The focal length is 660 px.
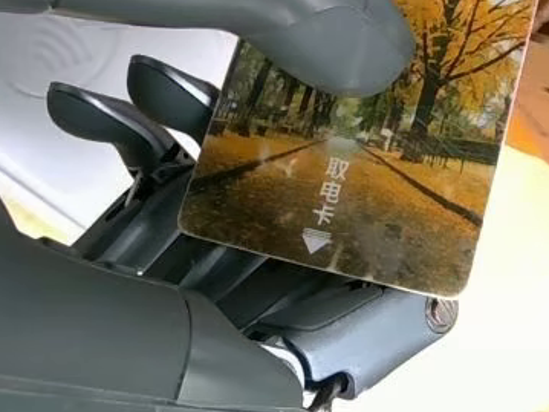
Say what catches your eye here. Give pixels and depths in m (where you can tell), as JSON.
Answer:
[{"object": "card", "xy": [422, 146], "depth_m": 0.118}, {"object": "white reader", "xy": [55, 68]}]

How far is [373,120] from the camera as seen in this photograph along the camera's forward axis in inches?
4.78

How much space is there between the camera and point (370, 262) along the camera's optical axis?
0.12m

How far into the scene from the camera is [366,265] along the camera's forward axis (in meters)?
0.12

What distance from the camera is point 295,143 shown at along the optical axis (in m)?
0.13

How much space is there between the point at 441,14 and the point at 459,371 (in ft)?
0.94

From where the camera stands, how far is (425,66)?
11.9 centimetres

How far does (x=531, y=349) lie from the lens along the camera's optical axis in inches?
15.14

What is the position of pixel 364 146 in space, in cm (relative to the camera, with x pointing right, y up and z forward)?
(1.7, 1.1, 12.2)

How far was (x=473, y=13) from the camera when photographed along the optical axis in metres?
0.12

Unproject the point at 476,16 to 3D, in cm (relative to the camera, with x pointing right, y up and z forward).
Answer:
(3.7, 3.5, 11.7)

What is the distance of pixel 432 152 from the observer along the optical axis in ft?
0.39
